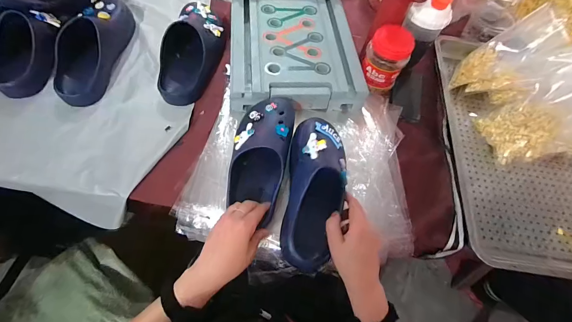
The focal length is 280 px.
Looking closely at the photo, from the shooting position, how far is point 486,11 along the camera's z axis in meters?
0.80

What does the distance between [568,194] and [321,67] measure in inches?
24.71

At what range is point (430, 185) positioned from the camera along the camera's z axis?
1.990 ft

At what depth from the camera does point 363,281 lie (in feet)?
1.31

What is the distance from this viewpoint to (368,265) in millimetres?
401

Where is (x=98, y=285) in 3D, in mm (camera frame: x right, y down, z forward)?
(-404, 268, 604)

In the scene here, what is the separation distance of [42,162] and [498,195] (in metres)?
0.96

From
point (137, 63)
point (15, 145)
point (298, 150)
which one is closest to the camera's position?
point (298, 150)

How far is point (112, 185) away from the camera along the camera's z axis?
543mm

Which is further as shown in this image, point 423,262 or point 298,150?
point 423,262

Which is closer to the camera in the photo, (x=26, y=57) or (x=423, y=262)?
(x=26, y=57)

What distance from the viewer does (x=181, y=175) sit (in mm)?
563

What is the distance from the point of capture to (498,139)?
0.65 m

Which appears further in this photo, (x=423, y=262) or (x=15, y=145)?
(x=423, y=262)

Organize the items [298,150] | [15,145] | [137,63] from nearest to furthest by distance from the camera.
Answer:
[298,150], [15,145], [137,63]

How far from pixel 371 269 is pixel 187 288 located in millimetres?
257

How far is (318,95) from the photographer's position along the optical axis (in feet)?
2.00

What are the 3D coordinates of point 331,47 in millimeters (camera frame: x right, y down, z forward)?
(109, -274, 675)

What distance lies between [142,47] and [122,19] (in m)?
0.08

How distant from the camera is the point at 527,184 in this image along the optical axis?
2.096 feet

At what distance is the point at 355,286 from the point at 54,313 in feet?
2.24

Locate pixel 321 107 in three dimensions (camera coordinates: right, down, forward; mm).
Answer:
(82, -124, 644)

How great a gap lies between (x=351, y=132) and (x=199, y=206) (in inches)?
13.79
